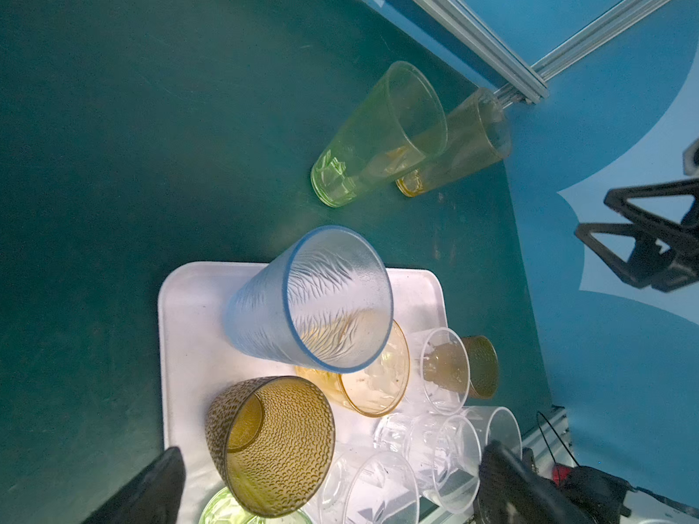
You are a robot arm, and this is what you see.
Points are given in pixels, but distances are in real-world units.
- What's the straight distance from the spot at pixel (209, 348) over to the spot at pixel (512, 47)?
- 80.0 cm
- What's the distance to the spot at pixel (209, 348) from the camera position?
- 24.2 cm
- Calculate the distance from the spot at pixel (339, 236) to the spot at pixel (610, 317).
- 72.1 cm
- The spot at pixel (18, 77) or the spot at pixel (610, 317), which one's closer?
- The spot at pixel (18, 77)
- How far is the spot at pixel (512, 47) from where the picture was taken?
- 67.8 cm
- The spot at pixel (195, 484) from the spot at pixel (486, 58), distance?
- 77.8 cm
- Estimate depth: the spot at pixel (339, 236).
- 18.8 cm
